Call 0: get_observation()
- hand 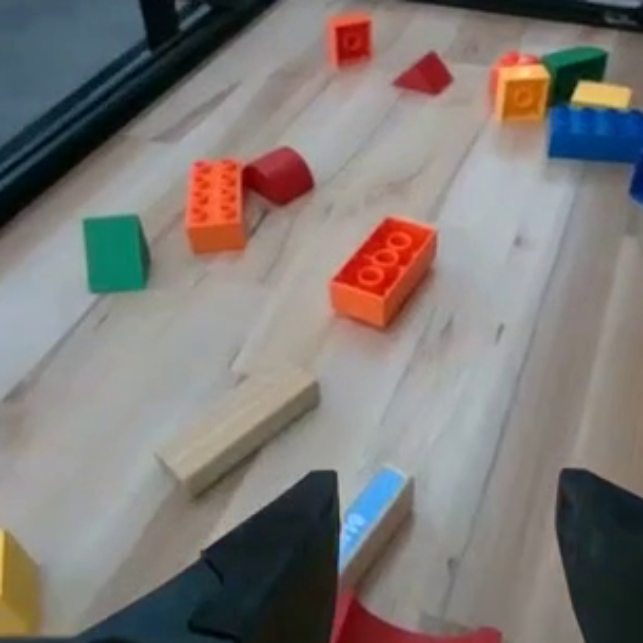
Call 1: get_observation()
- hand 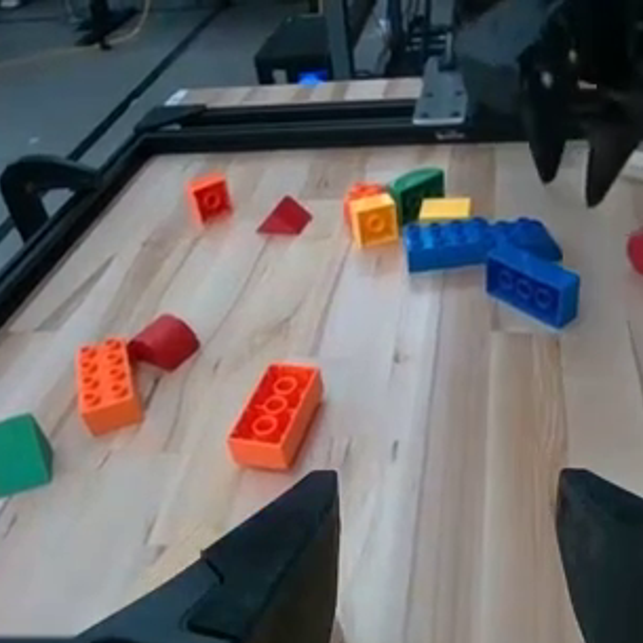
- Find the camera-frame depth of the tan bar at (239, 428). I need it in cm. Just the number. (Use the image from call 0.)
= 29.6
